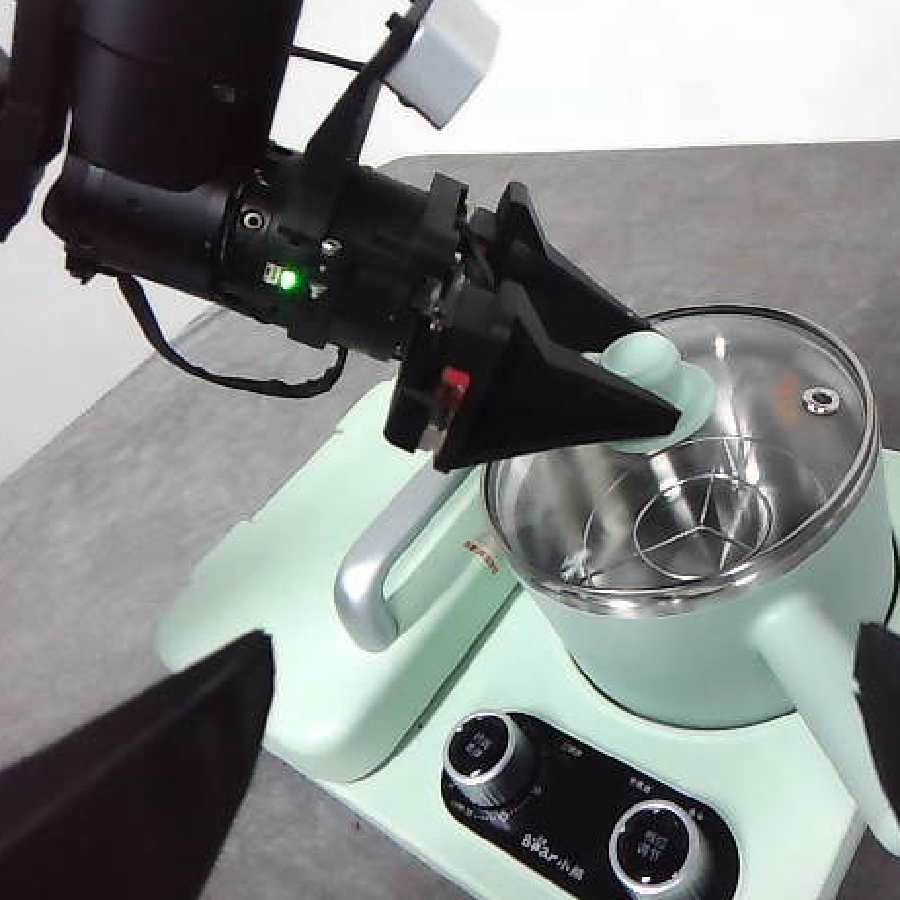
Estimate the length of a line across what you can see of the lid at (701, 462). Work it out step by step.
Physical size ≈ 15.1 cm
Opposite edges: (554, 594), (837, 342)
Size in the image = √((837 − 554)² + (594 − 342)²) = 379 px
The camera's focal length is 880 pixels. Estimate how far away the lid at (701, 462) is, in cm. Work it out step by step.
Distance = focal length × physical size / size in the image = 880 × 15.1 / 379 = 35.1 cm
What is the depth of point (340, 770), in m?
0.379
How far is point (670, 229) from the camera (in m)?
0.738
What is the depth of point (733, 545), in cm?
33.8
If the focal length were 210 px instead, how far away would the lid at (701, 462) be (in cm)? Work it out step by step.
Distance = focal length × physical size / size in the image = 210 × 15.1 / 379 = 8.4 cm
